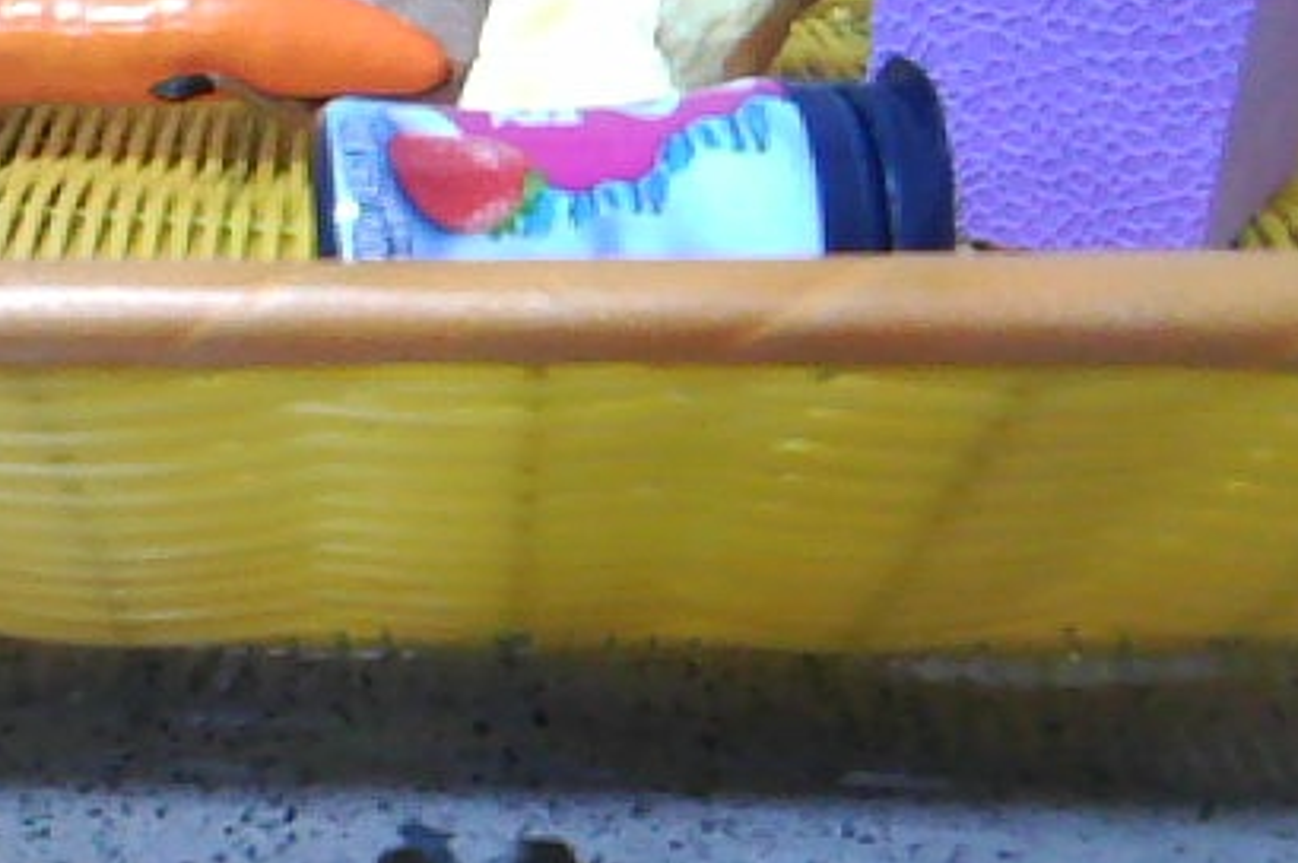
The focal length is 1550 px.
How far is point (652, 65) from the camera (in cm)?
24.8
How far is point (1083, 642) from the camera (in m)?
0.18
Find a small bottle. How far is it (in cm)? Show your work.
Location: (753, 166)
Edges: (315, 184), (946, 152)
Apparent size = sqrt((946 - 315)^2 + (184 - 152)^2) = 632 px
Real size: about 7.8 cm
Depth = focal length * real size / apparent size = 1550 * 7.8 / 632 = 19.1 cm
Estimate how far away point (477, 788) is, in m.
0.18
